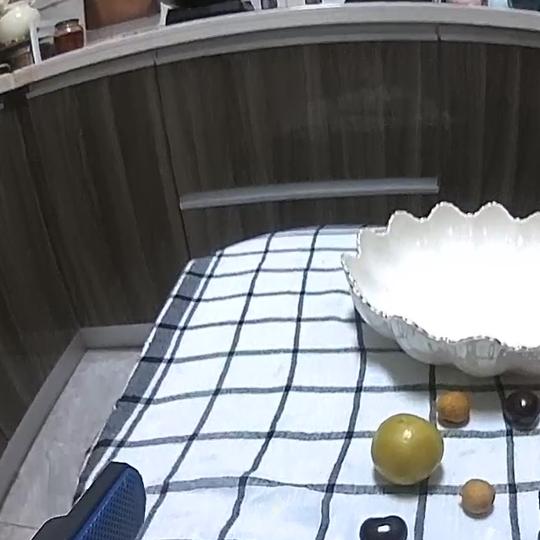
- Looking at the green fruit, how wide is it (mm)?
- 45 mm, roughly.
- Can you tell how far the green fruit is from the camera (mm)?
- 293 mm, roughly.
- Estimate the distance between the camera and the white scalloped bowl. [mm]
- About 506 mm.
